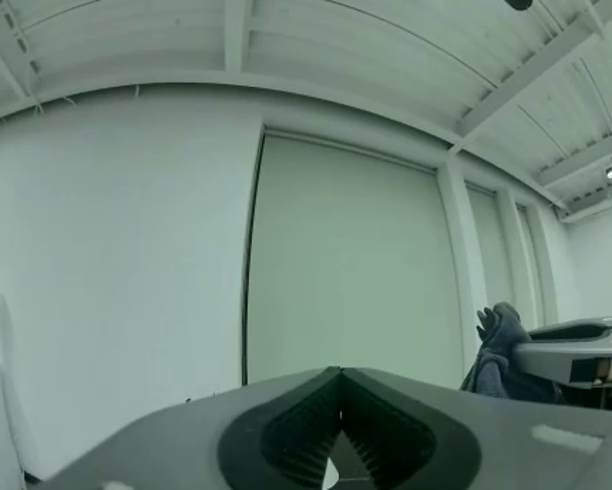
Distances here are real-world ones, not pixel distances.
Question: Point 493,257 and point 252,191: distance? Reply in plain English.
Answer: I get 2.12 m.

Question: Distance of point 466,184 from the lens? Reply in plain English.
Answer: It's roughly 1.77 m from the lens.

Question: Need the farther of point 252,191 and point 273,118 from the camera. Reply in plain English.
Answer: Point 273,118 is further.

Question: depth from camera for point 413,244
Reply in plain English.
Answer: It's roughly 1.43 m from the lens.

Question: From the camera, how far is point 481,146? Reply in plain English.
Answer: About 1.55 m from the camera.

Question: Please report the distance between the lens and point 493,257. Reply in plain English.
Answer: Estimated at 1.58 m.

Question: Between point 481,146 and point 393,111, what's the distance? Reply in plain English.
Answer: Close to 1.04 m.

